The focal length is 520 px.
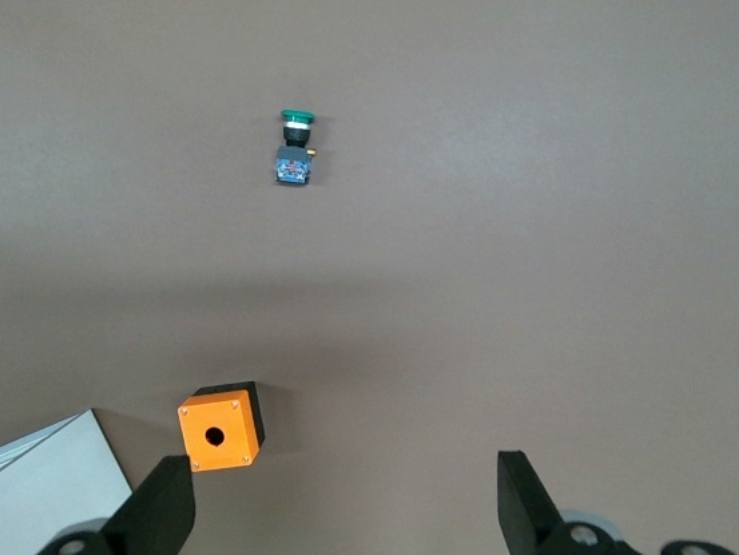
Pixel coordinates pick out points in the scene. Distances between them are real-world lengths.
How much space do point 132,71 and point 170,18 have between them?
2.92 inches

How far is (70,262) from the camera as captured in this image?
0.631m

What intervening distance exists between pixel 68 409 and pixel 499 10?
0.705m

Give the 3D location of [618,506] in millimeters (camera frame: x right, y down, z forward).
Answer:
(312, 287, 639)

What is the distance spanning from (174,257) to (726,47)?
669mm

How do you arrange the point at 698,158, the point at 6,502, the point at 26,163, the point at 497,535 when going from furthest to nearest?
the point at 497,535 > the point at 26,163 > the point at 698,158 > the point at 6,502

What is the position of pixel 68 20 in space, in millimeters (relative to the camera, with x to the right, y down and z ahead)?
(-342, -292, 587)

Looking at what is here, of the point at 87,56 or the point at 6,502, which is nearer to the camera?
the point at 6,502

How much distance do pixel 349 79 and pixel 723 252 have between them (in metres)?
0.474

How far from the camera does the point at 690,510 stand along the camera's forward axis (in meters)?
0.634

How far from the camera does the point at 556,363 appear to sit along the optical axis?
2.023ft

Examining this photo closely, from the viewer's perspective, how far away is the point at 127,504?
0.121 metres

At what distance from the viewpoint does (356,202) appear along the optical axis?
0.601 metres

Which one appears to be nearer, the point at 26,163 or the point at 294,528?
the point at 26,163

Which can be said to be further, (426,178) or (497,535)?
(497,535)

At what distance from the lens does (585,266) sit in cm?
59.7

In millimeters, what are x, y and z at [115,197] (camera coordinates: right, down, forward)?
(-301, -95, 616)

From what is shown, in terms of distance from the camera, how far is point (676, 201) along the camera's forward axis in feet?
1.902

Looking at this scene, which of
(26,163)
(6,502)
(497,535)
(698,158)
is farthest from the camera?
(497,535)

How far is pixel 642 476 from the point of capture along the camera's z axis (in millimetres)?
631

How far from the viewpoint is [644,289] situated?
0.597m

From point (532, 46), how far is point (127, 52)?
1.499 feet

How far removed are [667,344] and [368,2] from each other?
525 mm
